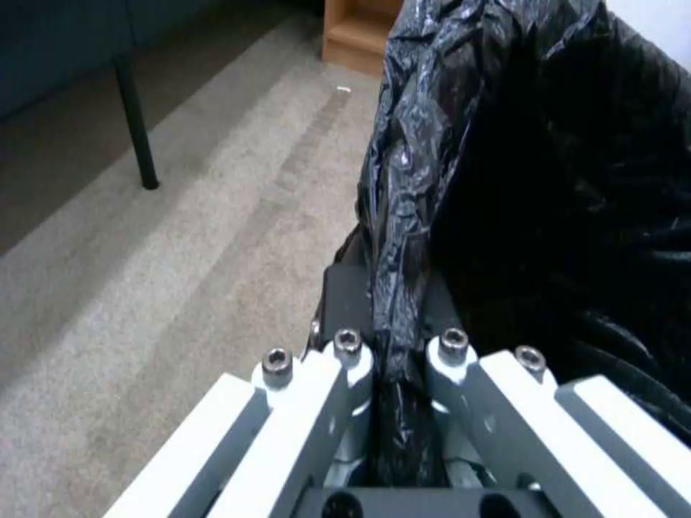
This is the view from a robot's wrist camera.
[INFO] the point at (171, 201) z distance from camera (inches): 25.3
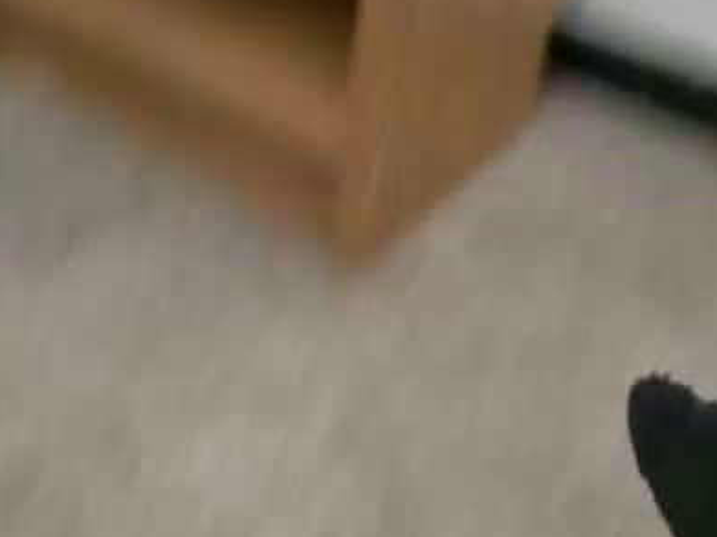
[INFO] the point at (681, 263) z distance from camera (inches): 27.9
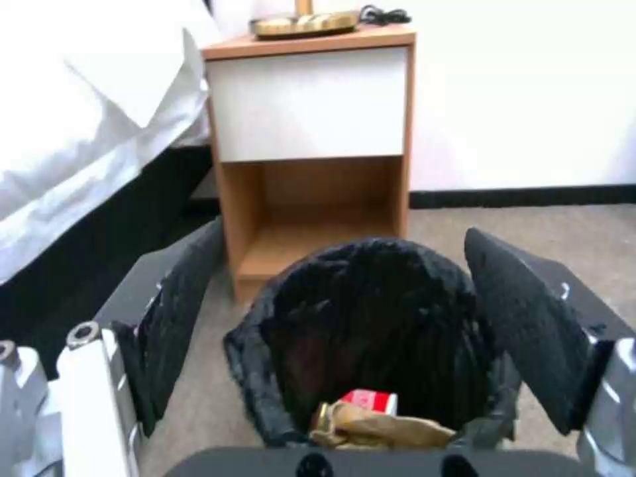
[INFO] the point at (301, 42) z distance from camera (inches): 21.6
